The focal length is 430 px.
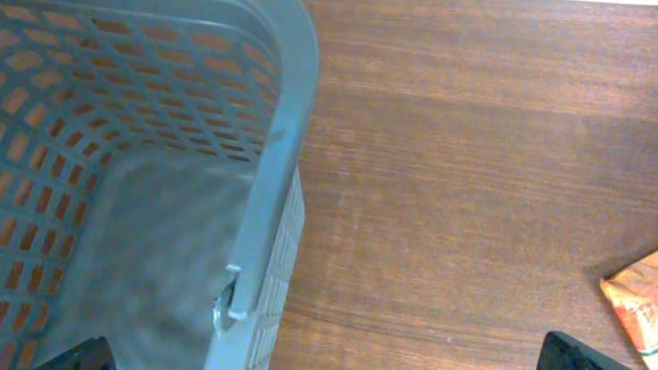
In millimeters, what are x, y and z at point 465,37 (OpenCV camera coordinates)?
(164, -176, 524)

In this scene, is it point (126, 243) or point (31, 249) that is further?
point (126, 243)

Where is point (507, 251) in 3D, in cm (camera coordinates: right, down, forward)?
(18.6, 6.9, 44.3)

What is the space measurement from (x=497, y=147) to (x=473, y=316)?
18.5 cm

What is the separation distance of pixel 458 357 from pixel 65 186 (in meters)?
0.43

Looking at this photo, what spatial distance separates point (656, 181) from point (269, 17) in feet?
1.47

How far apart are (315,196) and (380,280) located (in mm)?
116

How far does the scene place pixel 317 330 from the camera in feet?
1.44

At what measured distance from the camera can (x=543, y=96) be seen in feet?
1.61

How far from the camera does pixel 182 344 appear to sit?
0.42 metres

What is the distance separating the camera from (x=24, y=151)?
1.237 feet

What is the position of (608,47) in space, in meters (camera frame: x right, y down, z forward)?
(0.323, -0.159, 0.500)

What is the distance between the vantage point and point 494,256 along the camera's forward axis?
443 mm

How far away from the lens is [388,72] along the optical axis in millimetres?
521

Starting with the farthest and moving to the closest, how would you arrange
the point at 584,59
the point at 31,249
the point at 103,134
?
the point at 584,59 → the point at 103,134 → the point at 31,249

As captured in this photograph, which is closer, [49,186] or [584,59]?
[49,186]

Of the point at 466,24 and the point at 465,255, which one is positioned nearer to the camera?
the point at 465,255

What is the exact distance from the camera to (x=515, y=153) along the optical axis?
0.47 m

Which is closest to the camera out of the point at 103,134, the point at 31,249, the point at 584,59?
the point at 31,249

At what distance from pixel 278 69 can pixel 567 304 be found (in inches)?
14.91

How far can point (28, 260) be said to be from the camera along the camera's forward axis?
39.3 cm

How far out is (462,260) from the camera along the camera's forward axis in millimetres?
445

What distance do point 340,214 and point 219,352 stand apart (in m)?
0.31
